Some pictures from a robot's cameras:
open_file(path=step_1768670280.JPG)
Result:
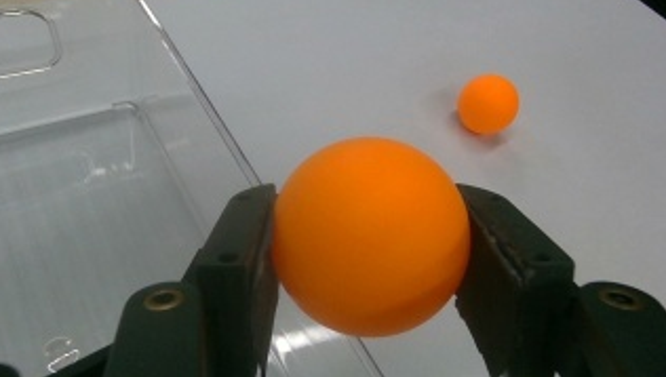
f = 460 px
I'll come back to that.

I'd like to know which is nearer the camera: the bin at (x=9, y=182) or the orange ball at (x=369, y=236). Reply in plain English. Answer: It looks like the orange ball is nearer.
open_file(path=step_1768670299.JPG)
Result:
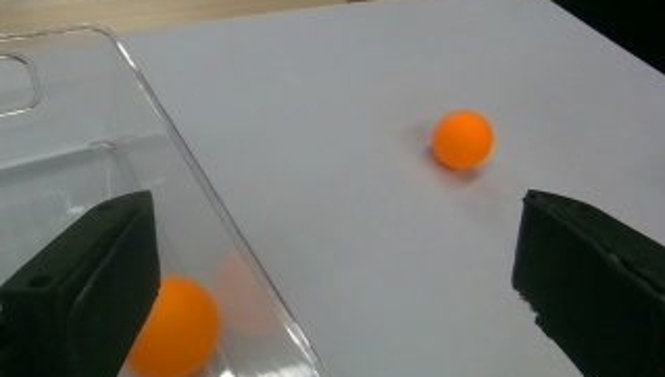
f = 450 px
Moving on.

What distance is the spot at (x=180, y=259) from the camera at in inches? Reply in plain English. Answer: About 8 in.
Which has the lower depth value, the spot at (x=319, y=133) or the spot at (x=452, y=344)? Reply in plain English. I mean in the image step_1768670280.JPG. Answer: The spot at (x=452, y=344), by the look of it.
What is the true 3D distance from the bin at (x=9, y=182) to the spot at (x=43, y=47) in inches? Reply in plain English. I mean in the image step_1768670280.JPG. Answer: Roughly 4 in in a straight line.
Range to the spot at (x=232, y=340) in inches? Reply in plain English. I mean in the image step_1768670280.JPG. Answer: Estimated at 3 in.
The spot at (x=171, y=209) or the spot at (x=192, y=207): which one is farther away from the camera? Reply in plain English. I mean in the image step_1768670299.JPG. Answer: the spot at (x=171, y=209)
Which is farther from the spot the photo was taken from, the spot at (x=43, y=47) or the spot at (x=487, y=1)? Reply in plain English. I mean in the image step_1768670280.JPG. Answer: The more distant is the spot at (x=487, y=1).
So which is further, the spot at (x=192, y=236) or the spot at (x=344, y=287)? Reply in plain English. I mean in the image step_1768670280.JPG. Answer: The spot at (x=192, y=236) is further.
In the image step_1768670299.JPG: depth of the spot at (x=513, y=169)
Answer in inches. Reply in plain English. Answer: Somewhere near 14 in.
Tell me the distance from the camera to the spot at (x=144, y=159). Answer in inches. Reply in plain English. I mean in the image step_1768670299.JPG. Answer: 9 in.
